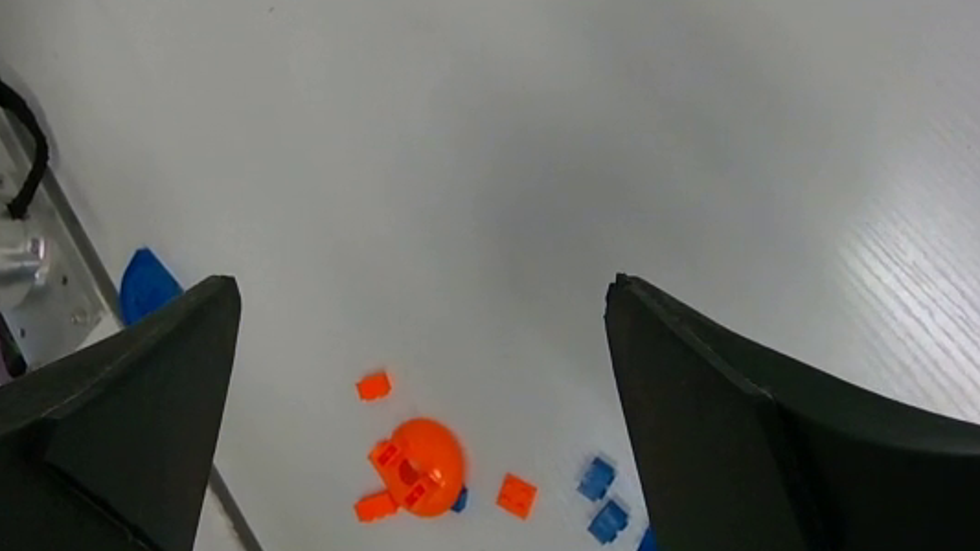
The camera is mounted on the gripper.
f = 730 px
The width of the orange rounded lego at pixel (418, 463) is 4.4 centimetres.
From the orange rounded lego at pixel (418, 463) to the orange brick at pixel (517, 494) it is 5.0 centimetres.
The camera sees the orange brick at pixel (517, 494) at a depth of 34.3 centimetres.
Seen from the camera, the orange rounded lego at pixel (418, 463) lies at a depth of 35.4 centimetres.
